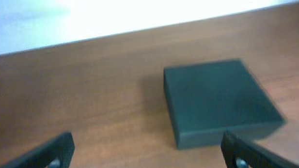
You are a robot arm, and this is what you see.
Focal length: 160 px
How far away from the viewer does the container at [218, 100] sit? about 32.8 cm
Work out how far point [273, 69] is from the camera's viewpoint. about 49.2 cm
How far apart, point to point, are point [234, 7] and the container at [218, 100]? about 60.5 cm
